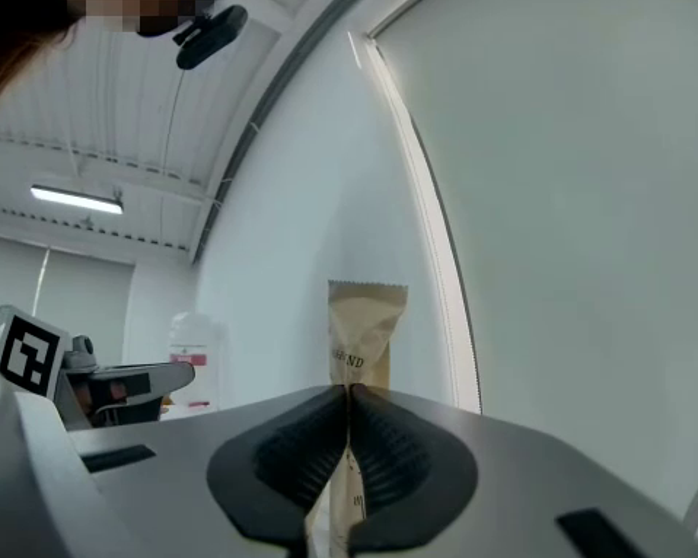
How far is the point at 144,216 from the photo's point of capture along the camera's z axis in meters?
2.68

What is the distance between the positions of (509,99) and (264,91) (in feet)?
5.37

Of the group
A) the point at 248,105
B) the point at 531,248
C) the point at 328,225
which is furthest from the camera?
the point at 248,105

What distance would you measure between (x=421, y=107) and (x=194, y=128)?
2219mm

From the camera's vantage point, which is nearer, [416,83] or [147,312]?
[416,83]

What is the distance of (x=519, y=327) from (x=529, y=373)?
0.08 metres

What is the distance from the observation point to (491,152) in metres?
0.37

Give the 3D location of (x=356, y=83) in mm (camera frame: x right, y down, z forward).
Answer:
(22, -545, 491)

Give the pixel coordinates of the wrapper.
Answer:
(367, 322)

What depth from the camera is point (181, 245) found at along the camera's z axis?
12.144ft

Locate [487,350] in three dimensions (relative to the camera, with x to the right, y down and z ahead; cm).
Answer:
(23.7, 12.3, 33.4)

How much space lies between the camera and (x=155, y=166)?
1892 mm

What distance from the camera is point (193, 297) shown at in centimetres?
372.8

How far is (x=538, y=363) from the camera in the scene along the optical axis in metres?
0.27

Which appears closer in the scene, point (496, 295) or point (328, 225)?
point (496, 295)

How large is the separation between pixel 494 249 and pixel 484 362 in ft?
0.65

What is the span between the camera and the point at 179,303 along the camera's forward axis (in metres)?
3.56

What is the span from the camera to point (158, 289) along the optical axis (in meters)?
3.40
